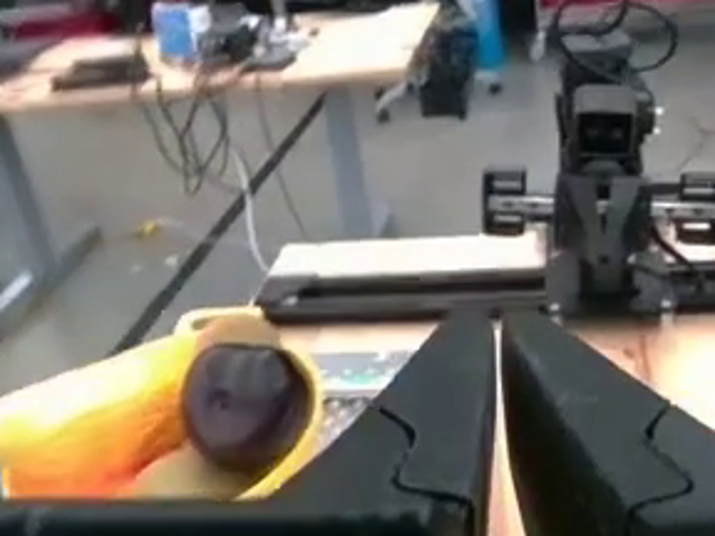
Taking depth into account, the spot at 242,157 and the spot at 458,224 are 112 cm apart.
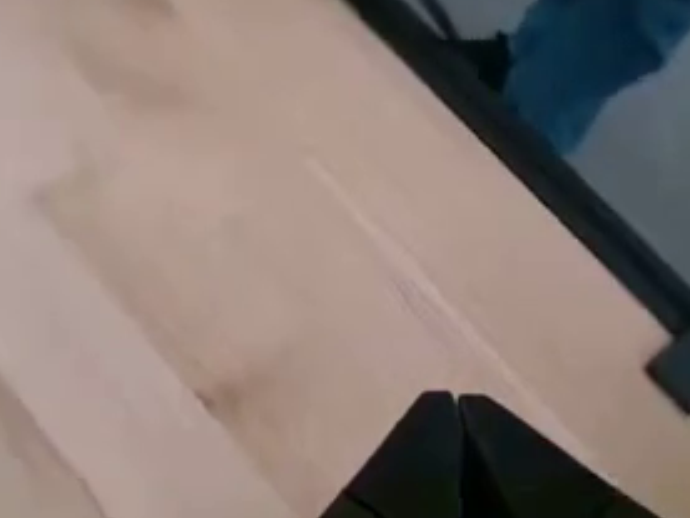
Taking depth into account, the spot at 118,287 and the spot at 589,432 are 18 cm apart.
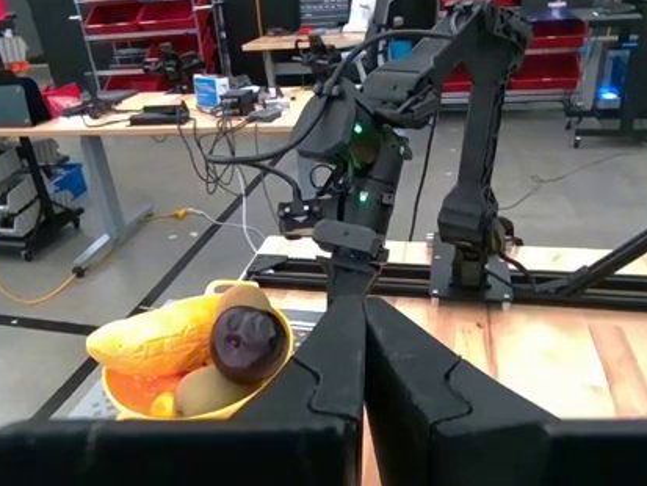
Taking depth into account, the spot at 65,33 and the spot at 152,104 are 355 cm apart.
